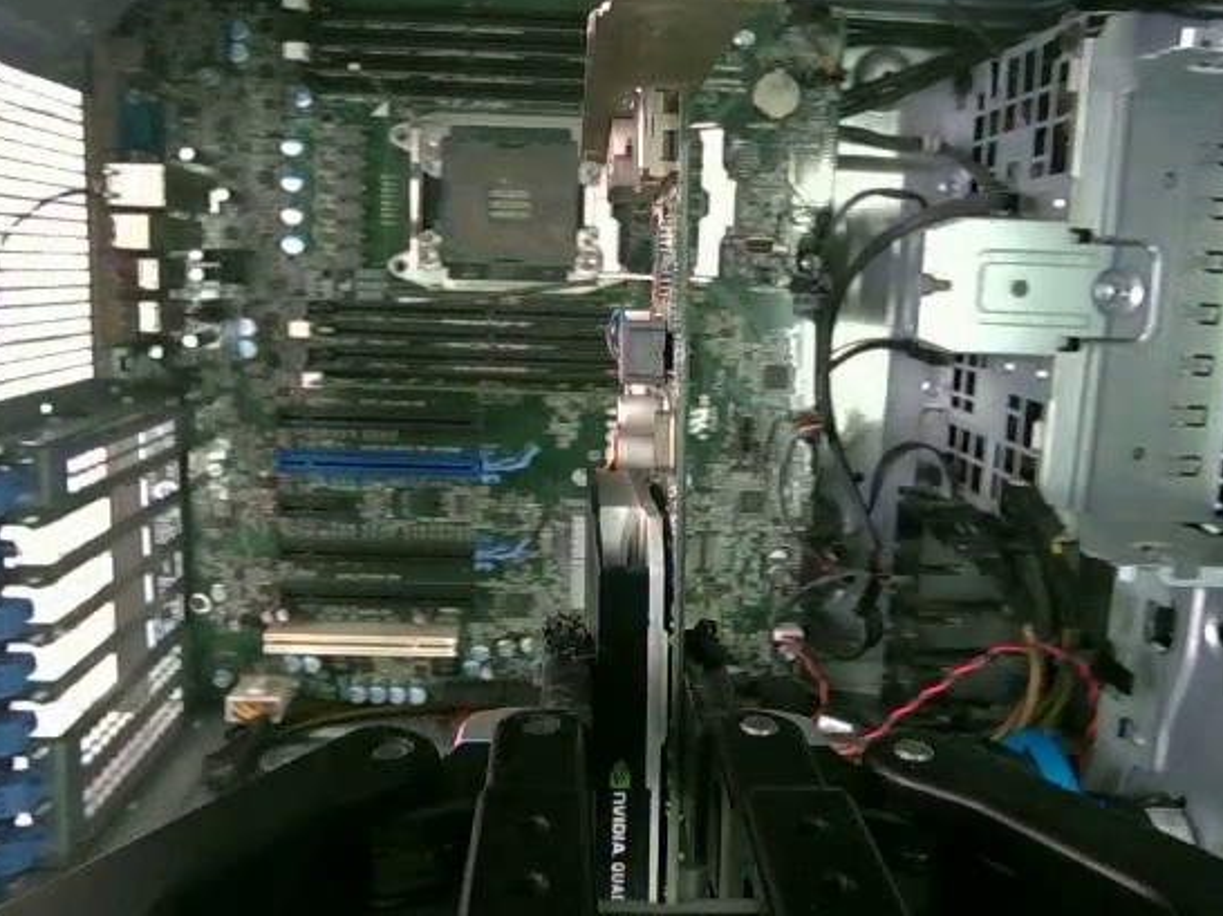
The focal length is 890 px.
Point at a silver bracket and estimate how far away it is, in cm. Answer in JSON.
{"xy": [1006, 287], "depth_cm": 31.4}
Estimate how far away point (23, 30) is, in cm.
28.4
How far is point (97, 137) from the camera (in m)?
0.347
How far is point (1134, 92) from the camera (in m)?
0.303
